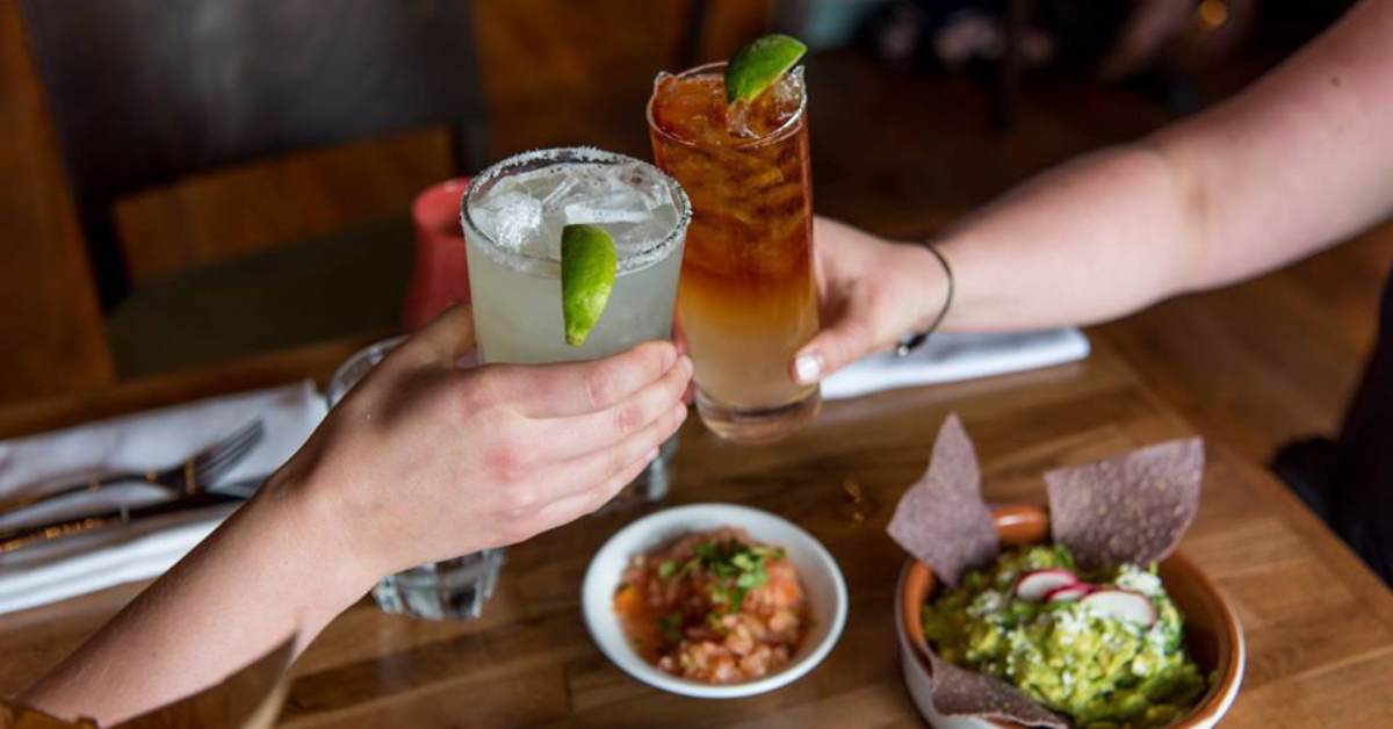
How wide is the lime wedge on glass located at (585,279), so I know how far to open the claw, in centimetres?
1.9
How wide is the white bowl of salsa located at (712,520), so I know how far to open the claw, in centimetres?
11.5
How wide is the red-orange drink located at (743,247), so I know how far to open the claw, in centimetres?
5.2
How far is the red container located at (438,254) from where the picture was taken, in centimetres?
96.2
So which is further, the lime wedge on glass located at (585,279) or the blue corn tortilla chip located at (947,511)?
blue corn tortilla chip
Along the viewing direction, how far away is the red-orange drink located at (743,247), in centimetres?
83.9
